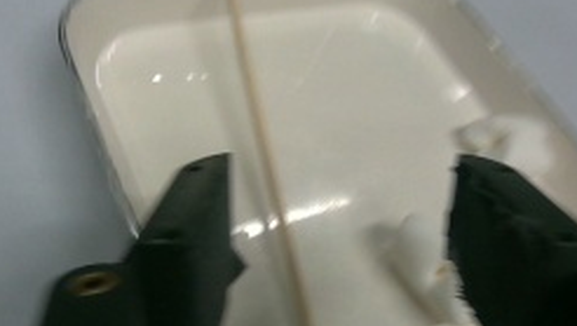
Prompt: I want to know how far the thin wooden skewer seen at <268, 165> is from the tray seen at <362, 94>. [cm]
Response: About 5.2 cm, straight-line.

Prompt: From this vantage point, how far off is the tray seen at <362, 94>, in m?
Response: 0.184 m from the camera.

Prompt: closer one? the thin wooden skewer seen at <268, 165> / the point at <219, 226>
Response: The point at <219, 226> is nearer.

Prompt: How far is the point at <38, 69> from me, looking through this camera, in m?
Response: 0.153 m.

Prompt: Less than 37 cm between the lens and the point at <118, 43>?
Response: Yes.

